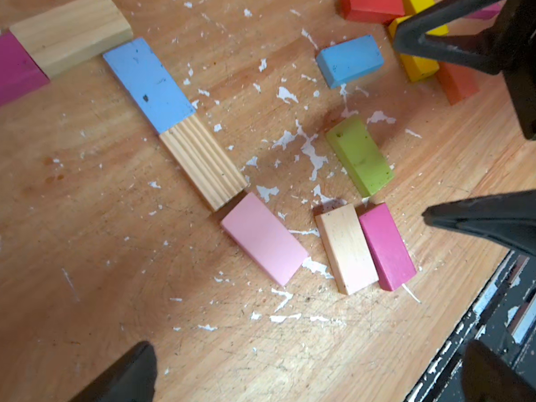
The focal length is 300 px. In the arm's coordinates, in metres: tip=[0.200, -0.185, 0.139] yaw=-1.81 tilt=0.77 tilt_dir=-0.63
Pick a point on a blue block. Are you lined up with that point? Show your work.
Blue block: pixel (135, 64)
Going straight down, the gripper lands at: (246, 305)
Offset right in the image ≈ -0.082 m
Offset up in the image ≈ 0.146 m
Image right, in the arm's axes = (cos(yaw), sin(yaw)) = (cos(-1.81), sin(-1.81)) = (-0.237, -0.972)
Image up, in the arm's axes = (-sin(yaw), cos(yaw)) = (0.972, -0.237)
Move = offset right · image right + offset up · image up = -0.082 · (-0.237, -0.972) + 0.146 · (0.972, -0.237) = (0.161, 0.045) m
Target = tip + move = (0.200, -0.185) + (0.161, 0.045) = (0.361, -0.140) m
Distance to move = √(0.161² + 0.045²) = 0.167 m
Lined up (within 0.02 m)? 0.167 ≥ 0.02, so no
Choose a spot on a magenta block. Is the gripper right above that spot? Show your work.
Magenta block: pixel (394, 266)
Going straight down, the gripper lands at: (246, 305)
Offset right in the image ≈ 0.111 m
Offset up in the image ≈ 0.024 m
Image right, in the arm's axes = (cos(yaw), sin(yaw)) = (cos(-1.81), sin(-1.81)) = (-0.237, -0.972)
Image up, in the arm's axes = (-sin(yaw), cos(yaw)) = (0.972, -0.237)
Move = offset right · image right + offset up · image up = 0.111 · (-0.237, -0.972) + 0.024 · (0.972, -0.237) = (-0.003, -0.114) m
Target = tip + move = (0.200, -0.185) + (-0.003, -0.114) = (0.197, -0.299) m
Distance to move = √((-0.003)² + (-0.114)²) = 0.114 m
Lined up (within 0.02 m)? 0.114 ≥ 0.02, so no
